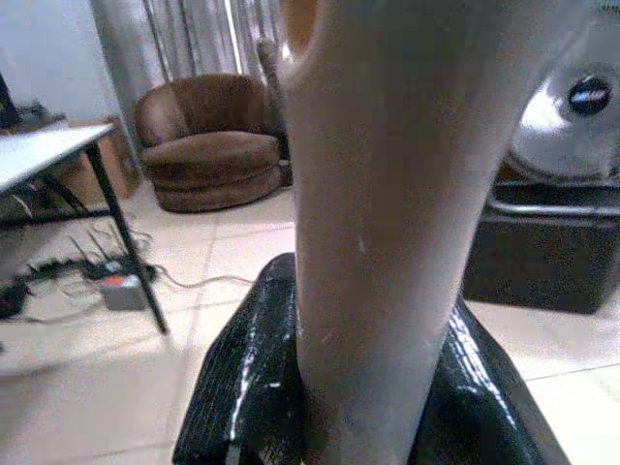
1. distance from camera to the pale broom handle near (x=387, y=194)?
0.049 m
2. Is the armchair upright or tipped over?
Upright
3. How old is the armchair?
The photo can't show how old the armchair is.
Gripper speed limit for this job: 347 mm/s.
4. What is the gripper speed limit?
347 mm/s
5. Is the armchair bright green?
No, the armchair is brown.
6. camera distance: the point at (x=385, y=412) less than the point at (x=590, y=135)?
yes
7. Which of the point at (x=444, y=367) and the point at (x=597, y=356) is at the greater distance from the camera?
the point at (x=597, y=356)
